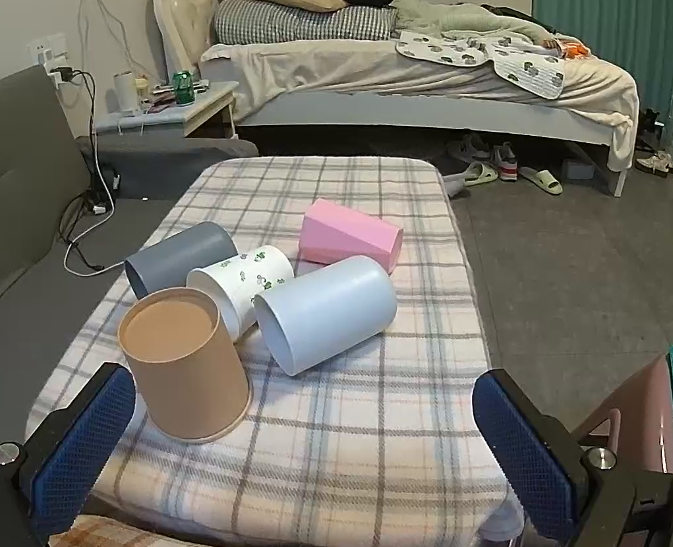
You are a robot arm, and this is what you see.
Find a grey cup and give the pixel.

(180, 263)

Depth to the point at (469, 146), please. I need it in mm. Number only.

1813

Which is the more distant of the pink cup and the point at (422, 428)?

pink cup

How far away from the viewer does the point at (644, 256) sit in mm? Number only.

1260

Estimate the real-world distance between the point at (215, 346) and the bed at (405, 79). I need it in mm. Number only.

1528

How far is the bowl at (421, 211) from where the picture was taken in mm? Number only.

no bowl visible

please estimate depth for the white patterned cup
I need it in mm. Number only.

333

